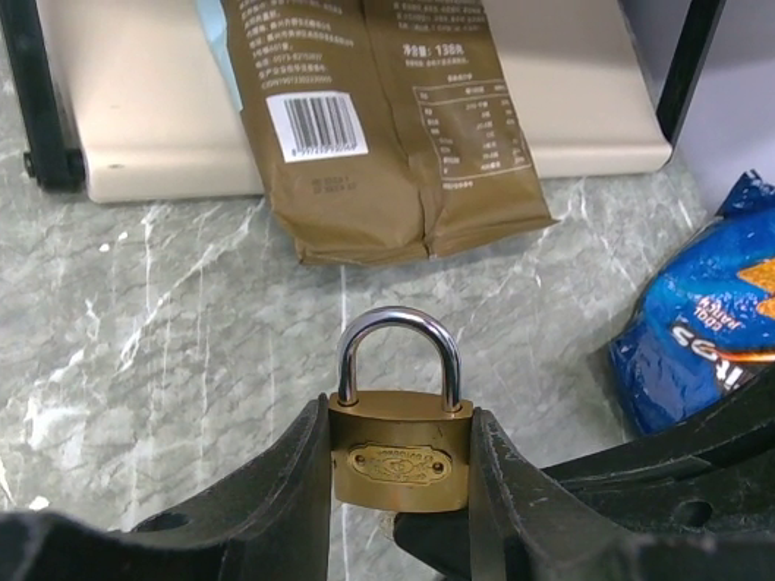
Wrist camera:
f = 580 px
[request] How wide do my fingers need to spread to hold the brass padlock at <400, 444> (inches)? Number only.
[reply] 1.4
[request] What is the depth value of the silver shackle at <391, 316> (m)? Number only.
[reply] 0.134
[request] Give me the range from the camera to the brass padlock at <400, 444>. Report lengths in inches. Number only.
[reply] 5.6
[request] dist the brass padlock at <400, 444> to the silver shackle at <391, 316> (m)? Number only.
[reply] 0.032
